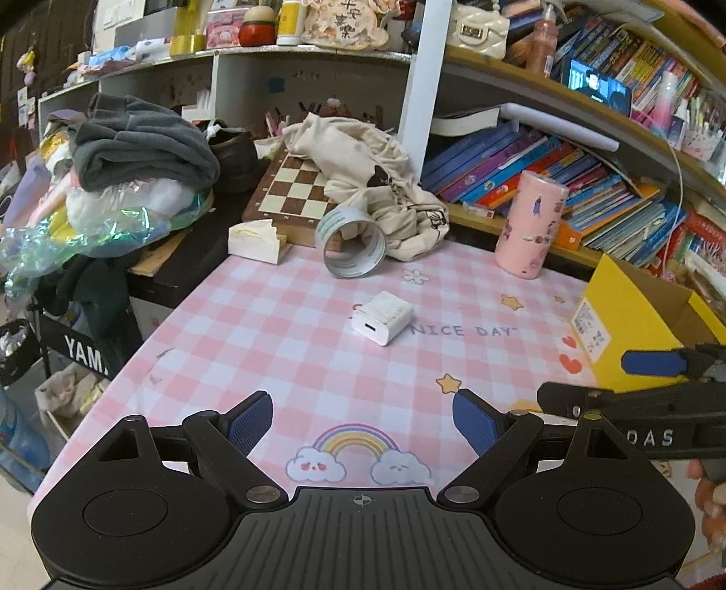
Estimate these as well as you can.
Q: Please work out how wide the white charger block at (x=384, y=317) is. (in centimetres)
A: 5.7 cm
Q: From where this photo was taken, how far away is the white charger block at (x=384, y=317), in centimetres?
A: 33.7 cm
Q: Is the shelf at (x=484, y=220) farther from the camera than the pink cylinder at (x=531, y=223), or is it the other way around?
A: The shelf
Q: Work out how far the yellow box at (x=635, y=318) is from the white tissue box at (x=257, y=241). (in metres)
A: 0.475 m
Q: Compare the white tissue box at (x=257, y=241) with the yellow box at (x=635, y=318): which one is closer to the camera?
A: The yellow box
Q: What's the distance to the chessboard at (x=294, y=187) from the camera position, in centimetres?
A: 47.6 cm
